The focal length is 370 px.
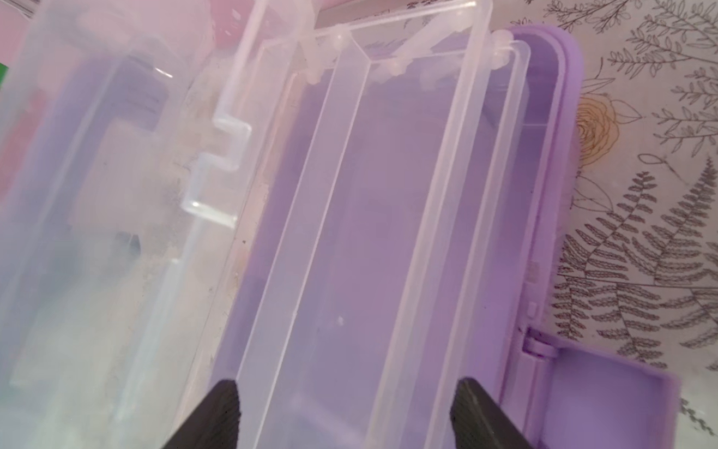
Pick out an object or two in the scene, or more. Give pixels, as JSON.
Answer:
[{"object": "clear inner tray", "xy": [394, 213]}]

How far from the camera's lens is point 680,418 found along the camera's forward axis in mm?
153

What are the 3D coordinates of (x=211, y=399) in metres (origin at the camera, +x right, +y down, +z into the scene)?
(-0.034, 0.037, 0.086)

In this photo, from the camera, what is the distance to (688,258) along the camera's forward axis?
0.528 feet

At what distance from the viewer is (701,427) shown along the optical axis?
0.149 meters

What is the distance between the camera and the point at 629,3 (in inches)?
7.70

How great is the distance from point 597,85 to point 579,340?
0.124 m

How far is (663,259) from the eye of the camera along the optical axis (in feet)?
0.544

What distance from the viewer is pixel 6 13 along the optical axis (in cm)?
49.3

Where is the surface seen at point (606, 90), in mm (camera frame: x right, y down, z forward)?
(130, -67, 193)

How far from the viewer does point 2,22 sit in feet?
1.612

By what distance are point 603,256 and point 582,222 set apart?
0.018 meters

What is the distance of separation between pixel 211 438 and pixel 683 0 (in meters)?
0.264

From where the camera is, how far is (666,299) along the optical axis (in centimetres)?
16.2
